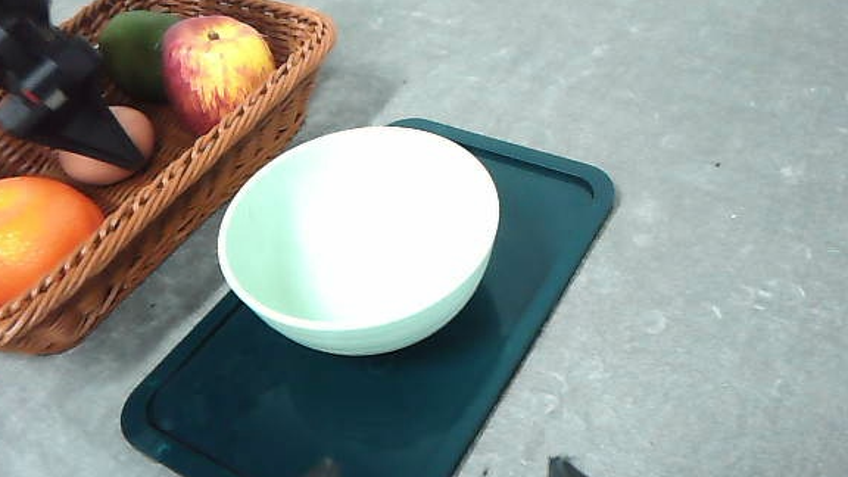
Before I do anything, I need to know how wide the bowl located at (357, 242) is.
12.7 cm

